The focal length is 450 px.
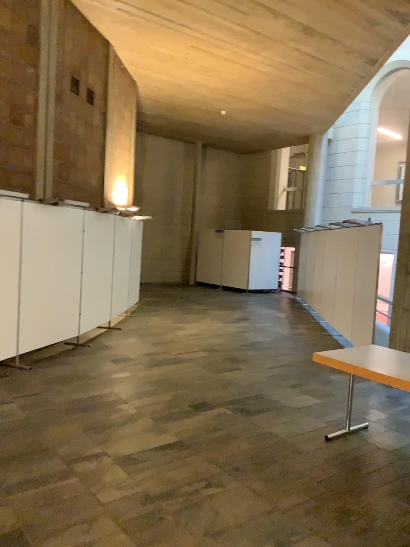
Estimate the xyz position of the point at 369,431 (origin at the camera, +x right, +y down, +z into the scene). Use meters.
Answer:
(1.46, 1.45, 4.00)

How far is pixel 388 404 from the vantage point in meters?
4.64

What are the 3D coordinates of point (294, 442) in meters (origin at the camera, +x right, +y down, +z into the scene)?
(0.74, 1.42, 3.69)

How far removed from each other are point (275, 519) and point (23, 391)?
2.83m

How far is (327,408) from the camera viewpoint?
4434mm

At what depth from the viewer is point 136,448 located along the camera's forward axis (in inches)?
135

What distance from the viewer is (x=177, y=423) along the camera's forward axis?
393 cm

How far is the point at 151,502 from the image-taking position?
277 cm

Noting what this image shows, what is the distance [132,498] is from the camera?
9.19 feet

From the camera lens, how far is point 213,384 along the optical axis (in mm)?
4949

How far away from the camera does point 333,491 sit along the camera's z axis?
300cm

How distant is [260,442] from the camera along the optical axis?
3654 millimetres

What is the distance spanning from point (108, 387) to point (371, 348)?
263 centimetres

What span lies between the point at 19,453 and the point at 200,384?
2108 mm

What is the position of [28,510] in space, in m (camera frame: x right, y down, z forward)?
(-1.01, 1.40, 2.61)
